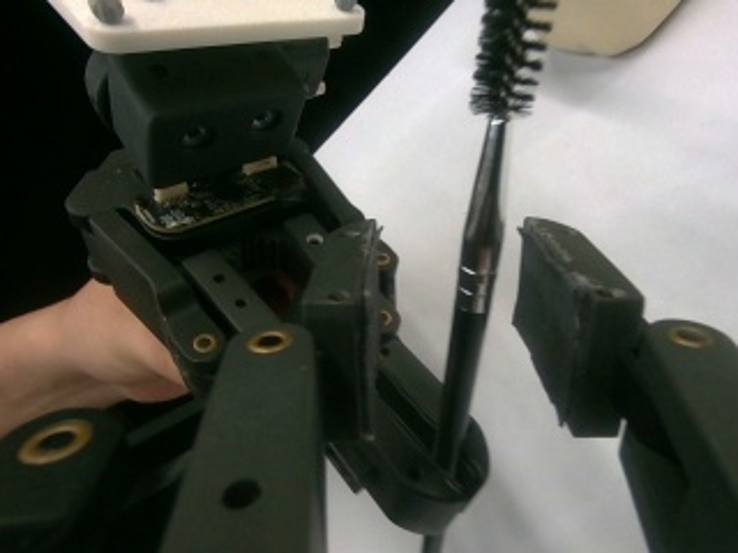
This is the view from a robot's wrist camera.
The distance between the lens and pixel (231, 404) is 63 millimetres.
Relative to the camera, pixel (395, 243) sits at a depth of 309 millimetres.
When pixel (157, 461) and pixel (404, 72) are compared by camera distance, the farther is pixel (404, 72).
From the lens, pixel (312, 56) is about 155 millimetres away.
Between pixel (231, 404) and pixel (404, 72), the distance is 415 millimetres.
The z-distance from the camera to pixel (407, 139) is 367 millimetres.
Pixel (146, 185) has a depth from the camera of 148 millimetres.
